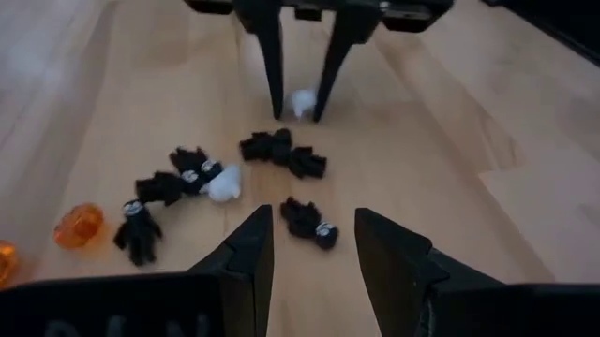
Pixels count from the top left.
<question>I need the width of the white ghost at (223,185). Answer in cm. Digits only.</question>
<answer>1.7</answer>
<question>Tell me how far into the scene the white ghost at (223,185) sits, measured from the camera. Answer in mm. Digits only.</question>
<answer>166</answer>
